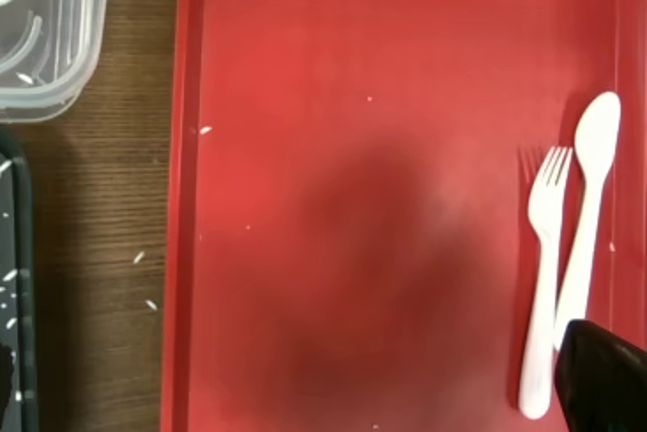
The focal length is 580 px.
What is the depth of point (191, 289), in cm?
27.0
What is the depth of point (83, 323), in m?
0.26
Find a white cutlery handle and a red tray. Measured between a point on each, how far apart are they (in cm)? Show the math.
White cutlery handle: pixel (536, 381), depth ≈ 32.9 cm
Red tray: pixel (414, 15), depth ≈ 31.5 cm
Offset in the image plane ≈ 22.1 cm
Depth offset = 32.9 - 31.5 = 1.4 cm
Distance = sqrt(offset in the image plane^2 + depth offset^2) = sqrt(22.1^2 + 1.4^2) = 22.1 cm
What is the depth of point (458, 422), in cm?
32.0
